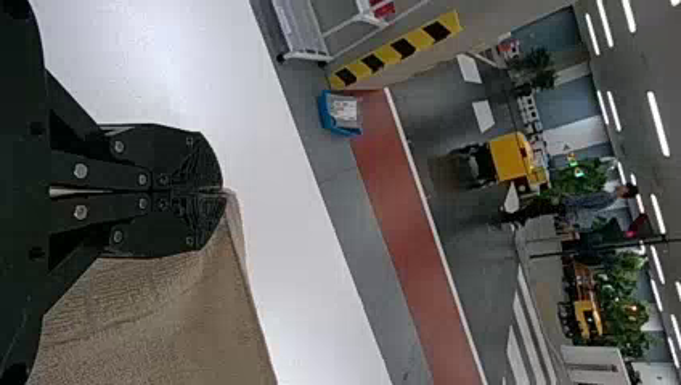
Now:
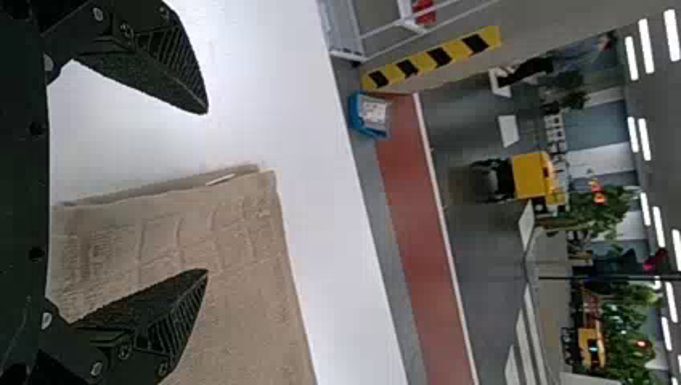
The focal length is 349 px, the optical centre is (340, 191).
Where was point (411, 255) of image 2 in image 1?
[400, 249]
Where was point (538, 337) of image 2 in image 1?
[536, 315]
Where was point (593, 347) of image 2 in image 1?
[590, 318]
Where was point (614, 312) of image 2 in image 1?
[605, 281]
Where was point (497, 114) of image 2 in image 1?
[470, 101]
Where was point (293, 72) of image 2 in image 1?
[222, 65]
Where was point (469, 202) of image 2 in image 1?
[453, 190]
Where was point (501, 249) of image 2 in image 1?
[490, 233]
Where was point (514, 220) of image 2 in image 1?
[499, 203]
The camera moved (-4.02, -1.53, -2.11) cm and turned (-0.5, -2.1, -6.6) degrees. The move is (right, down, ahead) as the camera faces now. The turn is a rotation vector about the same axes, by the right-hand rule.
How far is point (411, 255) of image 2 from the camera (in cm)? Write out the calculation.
In image 1: (400, 249)
Lens distortion: small
With the camera's turn undone = (400, 249) rotated by (0.5, 2.1, 6.6) degrees = (406, 254)
Parallax in x = 406 − 411 = -5 px, too small to triangulate
Depth ≈ 238.5 cm
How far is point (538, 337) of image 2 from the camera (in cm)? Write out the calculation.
In image 1: (536, 315)
Lens distortion: small
With the camera's turn undone = (536, 315) rotated by (0.5, 2.1, 6.6) degrees = (537, 337)
Parallax in x = 537 − 538 = -1 px, too small to triangulate
Depth ≈ 574.4 cm
